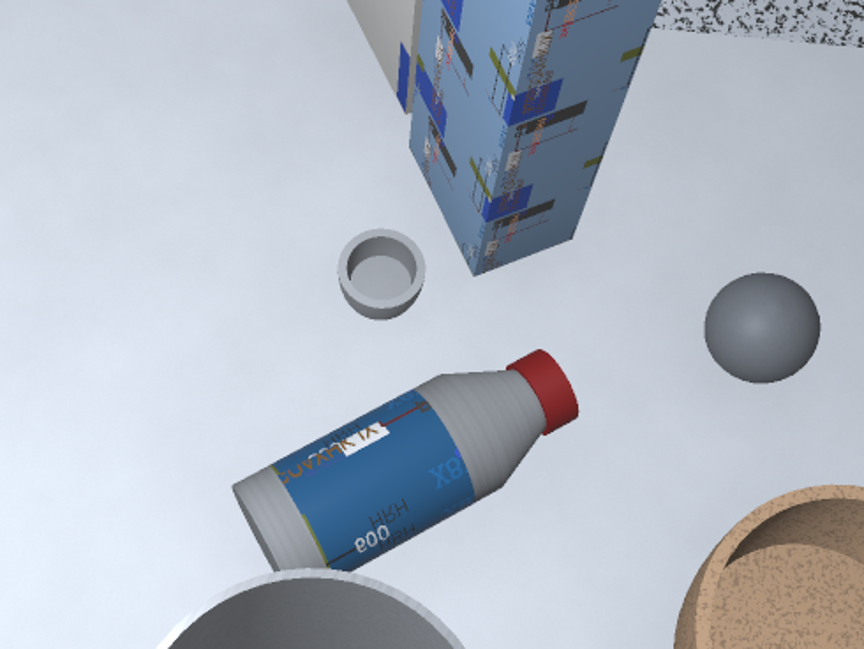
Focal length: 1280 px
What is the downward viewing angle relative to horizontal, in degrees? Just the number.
67

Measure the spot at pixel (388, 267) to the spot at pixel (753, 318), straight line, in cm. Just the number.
14

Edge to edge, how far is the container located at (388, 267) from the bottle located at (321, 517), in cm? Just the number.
4

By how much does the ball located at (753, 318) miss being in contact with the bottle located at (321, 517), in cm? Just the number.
6

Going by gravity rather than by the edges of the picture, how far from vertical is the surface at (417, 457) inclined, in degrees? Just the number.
79

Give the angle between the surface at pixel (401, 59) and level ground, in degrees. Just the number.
90

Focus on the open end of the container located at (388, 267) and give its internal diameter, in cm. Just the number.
3

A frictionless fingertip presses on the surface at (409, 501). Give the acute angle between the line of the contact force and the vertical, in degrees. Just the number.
42

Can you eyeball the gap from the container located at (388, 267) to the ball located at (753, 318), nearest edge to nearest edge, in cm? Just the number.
11

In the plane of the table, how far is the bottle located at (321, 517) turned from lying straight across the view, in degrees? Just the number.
31

